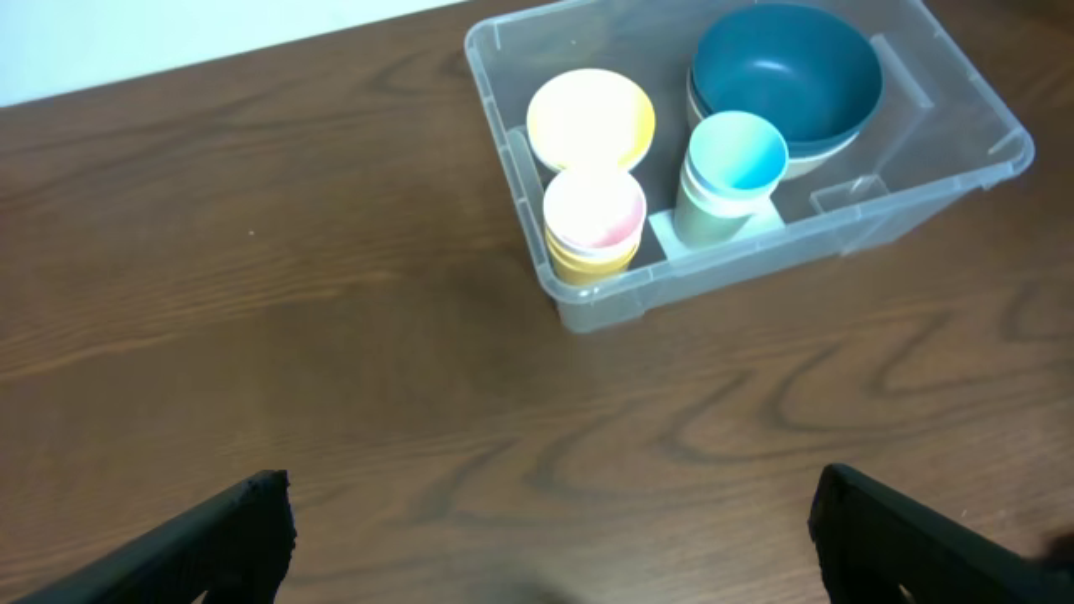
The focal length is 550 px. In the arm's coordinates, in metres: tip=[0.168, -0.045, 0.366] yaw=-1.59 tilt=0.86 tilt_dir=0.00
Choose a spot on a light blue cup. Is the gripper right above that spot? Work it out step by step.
Light blue cup: pixel (735, 161)
Spot straight below the gripper: (549, 524)
Offset right in the image ≈ 0.149 m
Offset up in the image ≈ 0.270 m
Image right, in the arm's axes = (cos(yaw), sin(yaw)) = (cos(-1.59), sin(-1.59)) = (-0.019, -1.000)
Image up, in the arm's axes = (-sin(yaw), cos(yaw)) = (1.000, -0.019)
Move = offset right · image right + offset up · image up = 0.149 · (-0.019, -1.000) + 0.270 · (1.000, -0.019) = (0.267, -0.154) m
Target = tip + move = (0.168, -0.045) + (0.267, -0.154) = (0.435, -0.199) m
Distance to move = √(0.267² + (-0.154)²) = 0.308 m
Lined up (within 0.02 m)? 0.308 ≥ 0.02, so no
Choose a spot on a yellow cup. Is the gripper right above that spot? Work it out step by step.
Yellow cup: pixel (579, 270)
Spot straight below the gripper: (549, 524)
Offset right in the image ≈ 0.023 m
Offset up in the image ≈ 0.177 m
Image right, in the arm's axes = (cos(yaw), sin(yaw)) = (cos(-1.59), sin(-1.59)) = (-0.019, -1.000)
Image up, in the arm's axes = (-sin(yaw), cos(yaw)) = (1.000, -0.019)
Move = offset right · image right + offset up · image up = 0.023 · (-0.019, -1.000) + 0.177 · (1.000, -0.019) = (0.177, -0.026) m
Target = tip + move = (0.168, -0.045) + (0.177, -0.026) = (0.345, -0.071) m
Distance to move = √(0.177² + (-0.026)²) = 0.179 m
Lined up (within 0.02 m)? 0.179 ≥ 0.02, so no
